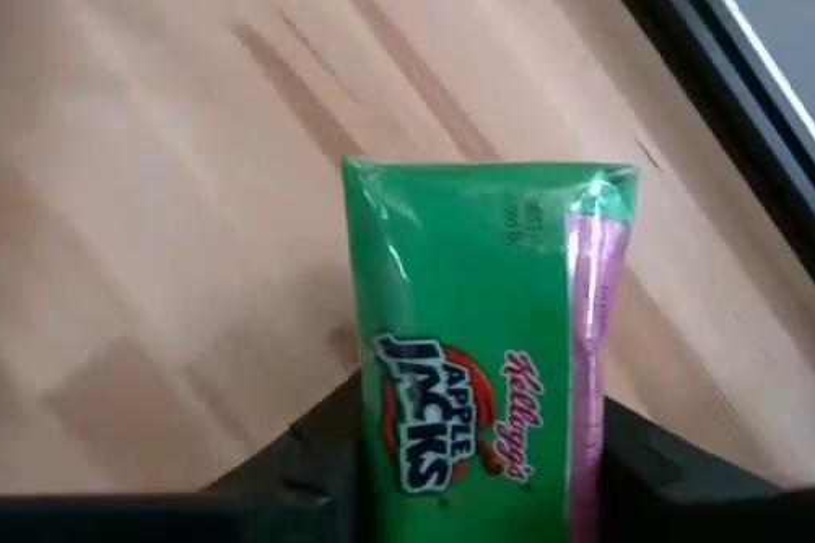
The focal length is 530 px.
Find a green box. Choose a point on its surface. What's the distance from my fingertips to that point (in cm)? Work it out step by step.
Where the fingertips would meet: pixel (461, 382), depth ≈ 10.9 cm
Green box: pixel (485, 348), depth ≈ 6.9 cm
Ahead = object depth - fingertip depth = 6.9 - 10.9 = -4.0 cm
Right of the fingertips ≈ -0.1 cm
Down from the fingertips ≈ -1.1 cm
Total distance = √(ahead² + right² + down²) = √((-4.0)² + (-0.1)² + (-1.1)²) = 4.1 cm
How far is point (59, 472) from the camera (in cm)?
18.8
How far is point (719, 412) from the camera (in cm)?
22.6
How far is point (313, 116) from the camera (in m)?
0.203
